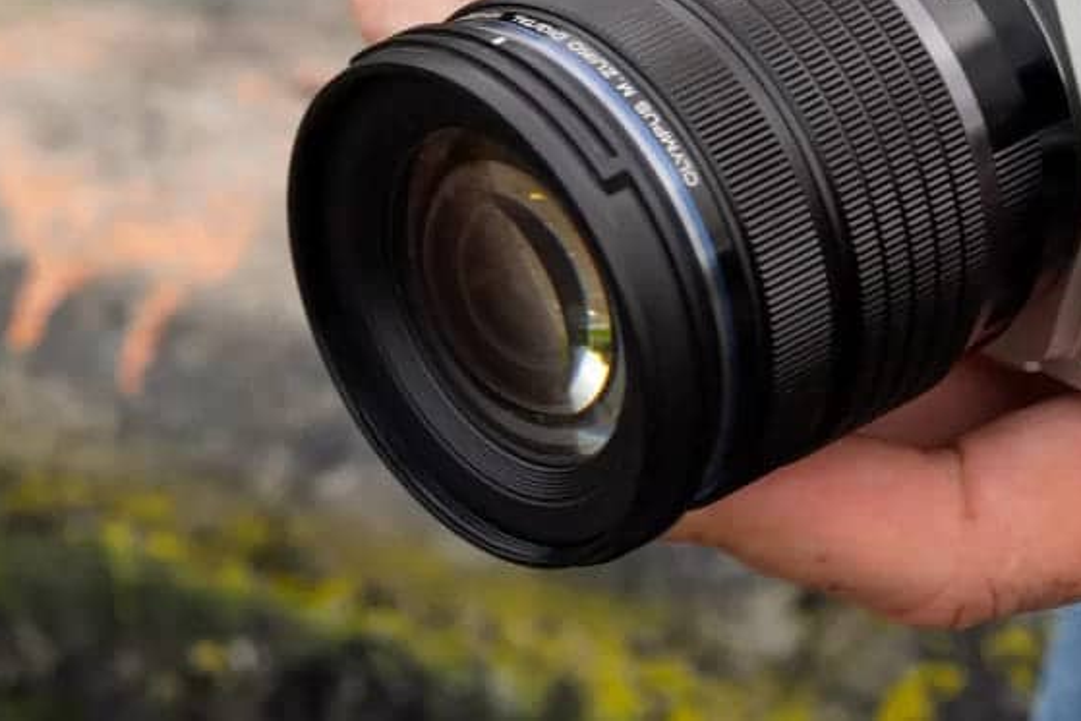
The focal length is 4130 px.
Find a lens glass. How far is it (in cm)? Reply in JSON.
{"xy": [511, 292], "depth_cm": 48.8}
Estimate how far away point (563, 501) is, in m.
0.48
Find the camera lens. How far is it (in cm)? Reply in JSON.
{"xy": [675, 209], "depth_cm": 45.2}
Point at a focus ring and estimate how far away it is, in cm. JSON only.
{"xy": [733, 167], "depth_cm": 46.0}
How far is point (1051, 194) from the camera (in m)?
0.49
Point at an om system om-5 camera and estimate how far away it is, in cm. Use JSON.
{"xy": [884, 80], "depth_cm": 48.0}
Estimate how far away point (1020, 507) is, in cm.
50.9
